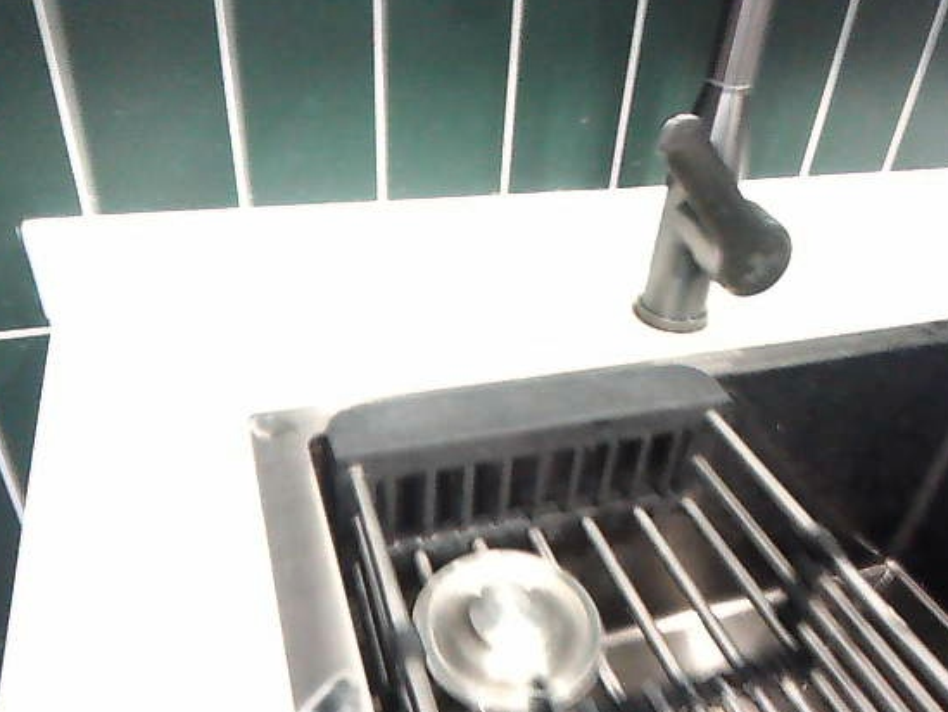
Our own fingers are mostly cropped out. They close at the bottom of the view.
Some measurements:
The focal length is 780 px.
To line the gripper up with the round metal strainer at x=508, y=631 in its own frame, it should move 0.4 centimeters to the right and 18.2 centimeters down.
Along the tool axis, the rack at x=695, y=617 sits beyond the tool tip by 23.0 centimeters.
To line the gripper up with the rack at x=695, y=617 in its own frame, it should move 9.7 centimeters to the right and 21.3 centimeters down.
